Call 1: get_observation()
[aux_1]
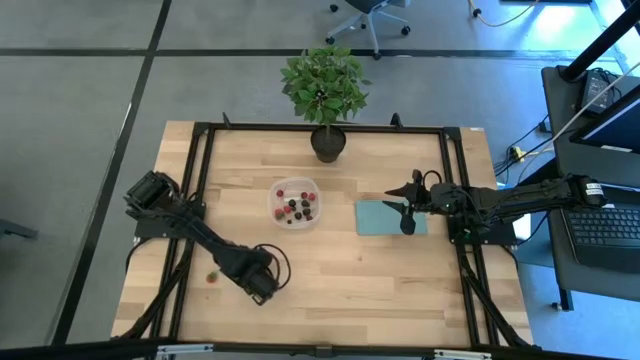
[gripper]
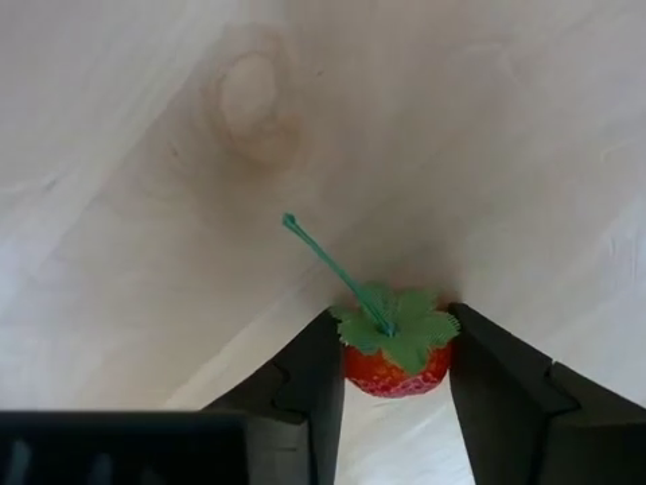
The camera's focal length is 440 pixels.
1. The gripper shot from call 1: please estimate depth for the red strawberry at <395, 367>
3.4 inches
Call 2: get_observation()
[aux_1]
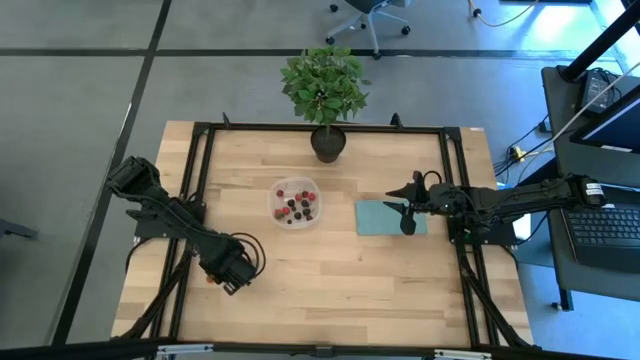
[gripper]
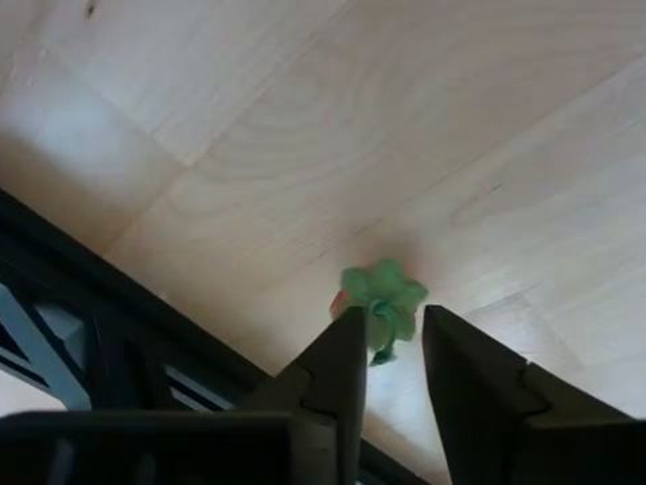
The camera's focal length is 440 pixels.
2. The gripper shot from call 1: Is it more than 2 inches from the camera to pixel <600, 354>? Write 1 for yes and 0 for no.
1
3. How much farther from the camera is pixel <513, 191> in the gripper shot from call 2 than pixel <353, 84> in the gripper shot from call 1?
1.0 inches
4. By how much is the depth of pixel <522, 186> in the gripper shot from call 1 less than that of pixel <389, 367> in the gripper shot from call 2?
2.7 inches
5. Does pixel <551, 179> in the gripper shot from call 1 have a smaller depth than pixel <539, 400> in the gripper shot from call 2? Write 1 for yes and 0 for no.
0
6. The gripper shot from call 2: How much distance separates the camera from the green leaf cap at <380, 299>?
4.8 inches
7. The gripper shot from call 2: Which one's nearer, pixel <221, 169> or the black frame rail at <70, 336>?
pixel <221, 169>
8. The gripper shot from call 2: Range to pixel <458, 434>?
3.0 inches
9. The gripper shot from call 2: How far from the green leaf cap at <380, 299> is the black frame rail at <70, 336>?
3.8 inches
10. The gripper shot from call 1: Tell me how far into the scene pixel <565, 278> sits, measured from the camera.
3.7 inches
